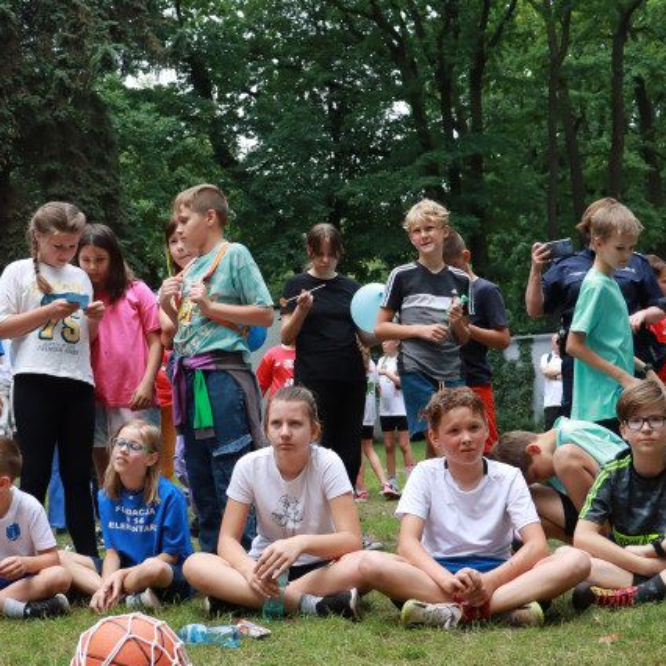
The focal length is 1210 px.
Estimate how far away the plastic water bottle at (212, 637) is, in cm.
444.5
